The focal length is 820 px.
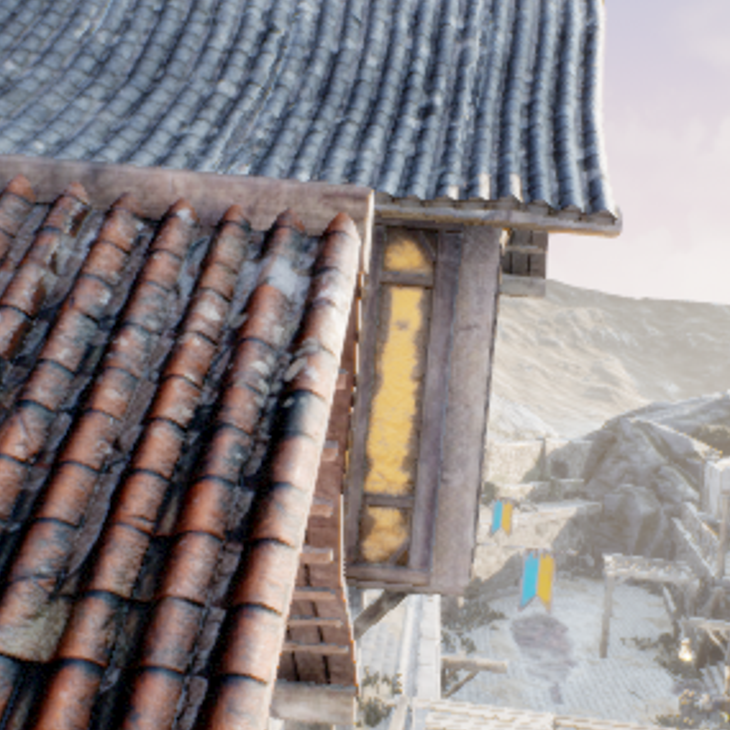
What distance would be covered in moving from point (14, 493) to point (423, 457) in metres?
4.36

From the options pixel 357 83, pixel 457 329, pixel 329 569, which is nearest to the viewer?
pixel 329 569

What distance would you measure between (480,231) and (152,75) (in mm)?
3308

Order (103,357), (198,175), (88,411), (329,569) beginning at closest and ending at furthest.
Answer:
(88,411), (103,357), (198,175), (329,569)

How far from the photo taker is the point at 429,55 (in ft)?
25.7

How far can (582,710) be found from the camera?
2249 cm

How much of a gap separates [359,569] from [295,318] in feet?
13.2

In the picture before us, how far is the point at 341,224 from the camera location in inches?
128

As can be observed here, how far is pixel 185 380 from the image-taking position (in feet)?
9.13

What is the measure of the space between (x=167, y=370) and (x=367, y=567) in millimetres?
4164

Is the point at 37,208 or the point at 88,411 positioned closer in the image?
the point at 88,411

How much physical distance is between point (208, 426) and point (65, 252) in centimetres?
101

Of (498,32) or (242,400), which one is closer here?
(242,400)

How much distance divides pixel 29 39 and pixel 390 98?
131 inches

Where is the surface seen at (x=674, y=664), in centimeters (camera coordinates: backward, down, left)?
(-2633, 1014, -1051)

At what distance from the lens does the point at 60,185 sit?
11.2 ft

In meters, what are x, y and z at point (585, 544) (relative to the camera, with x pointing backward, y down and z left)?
(-40.87, 9.26, -11.44)

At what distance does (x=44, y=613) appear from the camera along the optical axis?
2.29 metres

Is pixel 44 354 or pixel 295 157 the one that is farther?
pixel 295 157

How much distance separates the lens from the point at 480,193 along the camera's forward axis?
623 centimetres

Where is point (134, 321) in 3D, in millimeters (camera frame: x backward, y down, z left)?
(-2942, -144, 783)

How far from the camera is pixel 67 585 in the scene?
7.68 ft

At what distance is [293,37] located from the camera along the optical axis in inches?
311
